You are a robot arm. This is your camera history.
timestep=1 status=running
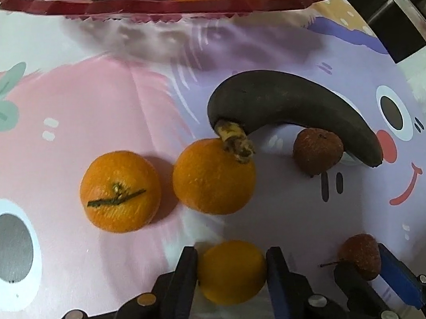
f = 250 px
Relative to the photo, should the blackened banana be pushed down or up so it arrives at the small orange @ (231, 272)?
Down.
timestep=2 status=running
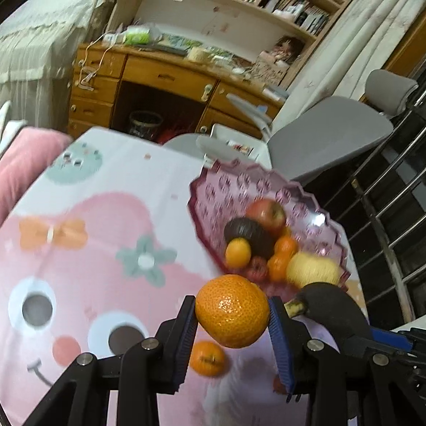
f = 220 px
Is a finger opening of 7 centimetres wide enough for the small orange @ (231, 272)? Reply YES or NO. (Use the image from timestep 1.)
YES.
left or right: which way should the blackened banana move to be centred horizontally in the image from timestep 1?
Left.
